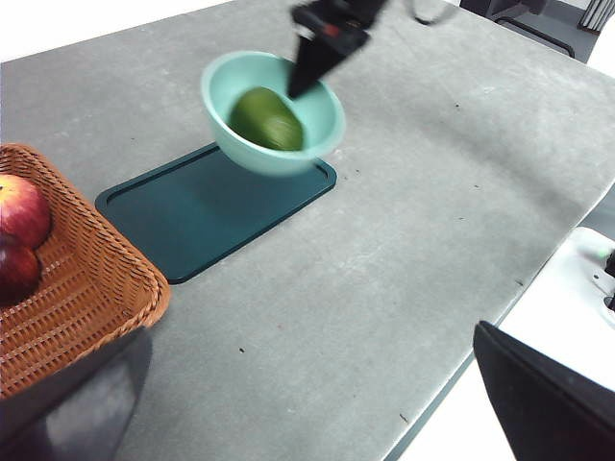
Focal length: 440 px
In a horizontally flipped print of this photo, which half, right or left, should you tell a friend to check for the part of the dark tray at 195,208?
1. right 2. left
1.

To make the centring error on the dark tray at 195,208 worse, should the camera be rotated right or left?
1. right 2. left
1.

